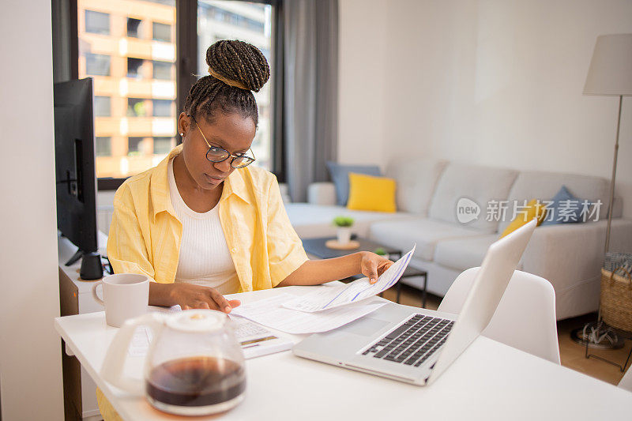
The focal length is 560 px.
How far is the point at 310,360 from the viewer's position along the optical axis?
3.08ft

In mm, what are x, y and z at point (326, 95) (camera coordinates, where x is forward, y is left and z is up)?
(5047, -97, 1046)

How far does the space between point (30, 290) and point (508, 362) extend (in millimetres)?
1449

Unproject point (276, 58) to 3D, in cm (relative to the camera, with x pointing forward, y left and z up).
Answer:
(499, 36, 136)

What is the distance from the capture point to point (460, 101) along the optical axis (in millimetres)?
4504

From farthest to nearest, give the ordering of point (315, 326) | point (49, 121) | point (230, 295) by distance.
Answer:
point (49, 121)
point (230, 295)
point (315, 326)

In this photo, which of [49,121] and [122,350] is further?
[49,121]

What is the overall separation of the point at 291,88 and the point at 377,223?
5.00 ft

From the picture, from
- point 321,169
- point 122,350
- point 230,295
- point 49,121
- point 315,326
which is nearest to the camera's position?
point 122,350

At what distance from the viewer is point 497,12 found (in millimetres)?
4129

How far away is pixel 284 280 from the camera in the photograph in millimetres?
1483

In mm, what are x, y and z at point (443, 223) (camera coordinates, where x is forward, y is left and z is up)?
(4234, -971, -96)

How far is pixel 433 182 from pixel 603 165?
1.33m

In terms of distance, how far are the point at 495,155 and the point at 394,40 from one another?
1658 mm

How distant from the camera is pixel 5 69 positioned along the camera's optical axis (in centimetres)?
163

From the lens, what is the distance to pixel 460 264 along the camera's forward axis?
337 cm

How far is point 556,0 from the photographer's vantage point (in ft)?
12.1

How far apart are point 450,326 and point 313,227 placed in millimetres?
3001

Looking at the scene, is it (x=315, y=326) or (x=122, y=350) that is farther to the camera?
(x=315, y=326)

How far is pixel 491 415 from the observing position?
78cm

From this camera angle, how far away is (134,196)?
1.35 m

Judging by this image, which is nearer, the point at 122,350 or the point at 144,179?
the point at 122,350

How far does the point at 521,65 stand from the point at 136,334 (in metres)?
3.65
